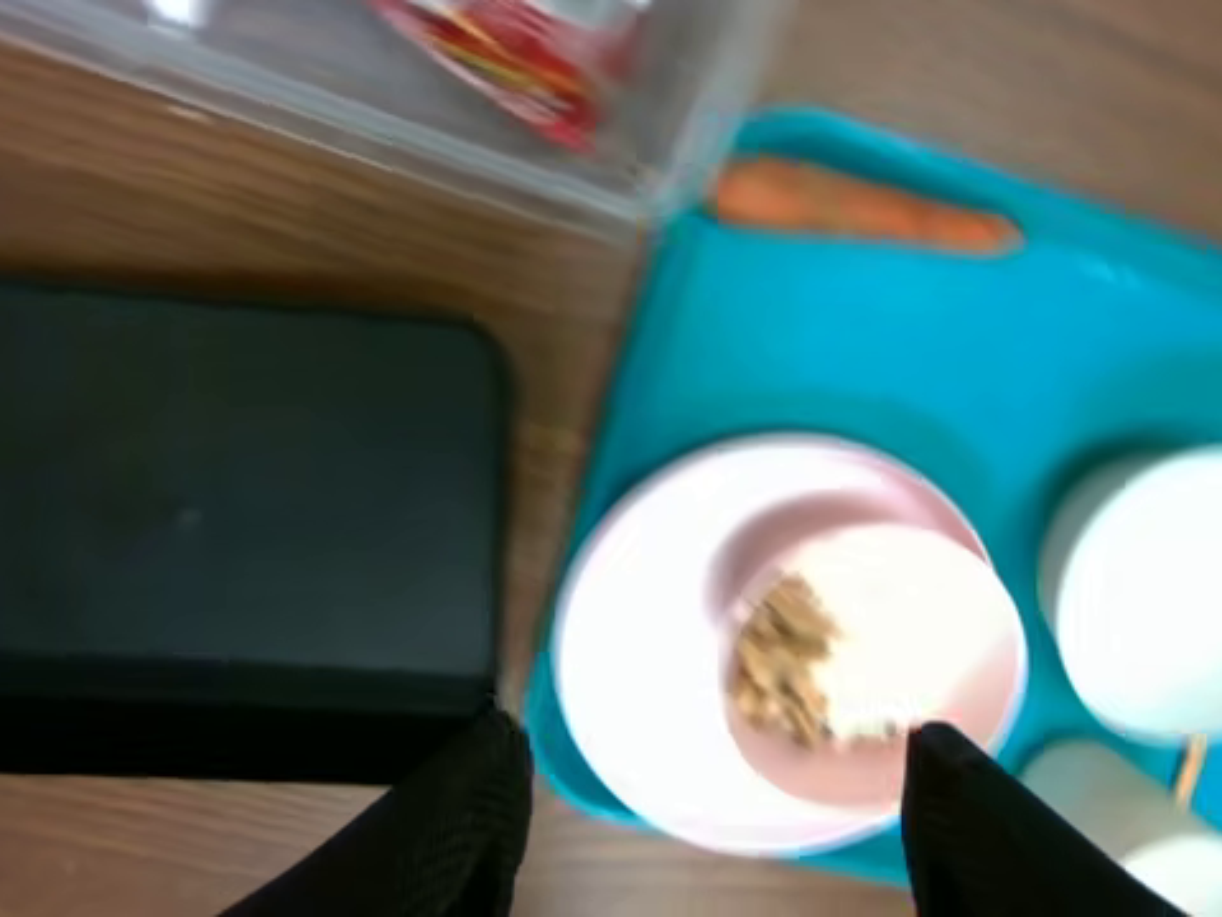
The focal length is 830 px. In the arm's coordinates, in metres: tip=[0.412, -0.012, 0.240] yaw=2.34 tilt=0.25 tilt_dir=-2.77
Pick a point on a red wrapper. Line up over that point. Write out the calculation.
Red wrapper: at (505, 47)
Going straight down, the gripper lands at: (658, 409)
Gap right in the image: about -0.052 m
Gap up in the image: about 0.126 m
Image right, in the arm's axes = (cos(yaw), sin(yaw)) = (cos(2.34), sin(2.34)) = (-0.696, 0.718)
Image up, in the arm's axes = (-sin(yaw), cos(yaw)) = (-0.718, -0.696)
Move = gap right * image right + gap up * image up = -0.052 * (-0.696, 0.718) + 0.126 * (-0.718, -0.696) = (-0.054, -0.125) m
Goal = tip + move = (0.412, -0.012) + (-0.054, -0.125) = (0.358, -0.137) m
Distance to move = sqrt((-0.054)^2 + (-0.125)^2) = 0.136 m
Lined up already (within 0.02 m)? 0.136 >= 0.02, so no
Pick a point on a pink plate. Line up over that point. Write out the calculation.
Pink plate: at (655, 701)
Going straight down, the gripper lands at: (658, 409)
Gap right in the image: about -0.003 m
Gap up in the image: about -0.125 m
Image right, in the arm's axes = (cos(yaw), sin(yaw)) = (cos(2.34), sin(2.34)) = (-0.696, 0.718)
Image up, in the arm's axes = (-sin(yaw), cos(yaw)) = (-0.718, -0.696)
Move = gap right * image right + gap up * image up = -0.003 * (-0.696, 0.718) + (-0.125) * (-0.718, -0.696) = (0.092, 0.085) m
Goal = tip + move = (0.412, -0.012) + (0.092, 0.085) = (0.504, 0.073) m
Distance to move = sqrt(0.092^2 + 0.085^2) = 0.125 m
Lined up already (within 0.02 m)? 0.125 >= 0.02, so no
